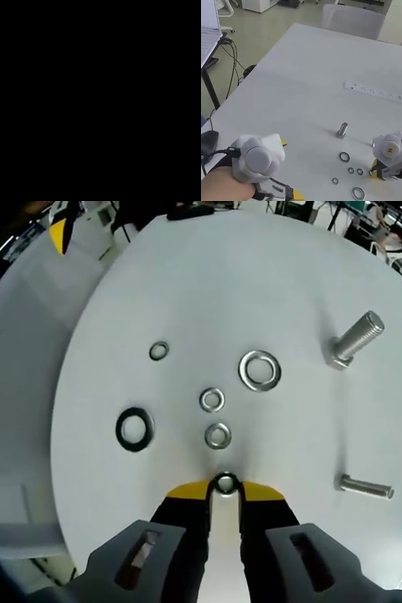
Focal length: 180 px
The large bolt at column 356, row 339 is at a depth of 0.091 m.
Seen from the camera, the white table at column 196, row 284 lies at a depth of 0.165 m.
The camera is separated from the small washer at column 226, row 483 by 0.117 m.
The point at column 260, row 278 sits 0.161 m from the camera.
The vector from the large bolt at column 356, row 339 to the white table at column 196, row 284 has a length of 0.165 m.
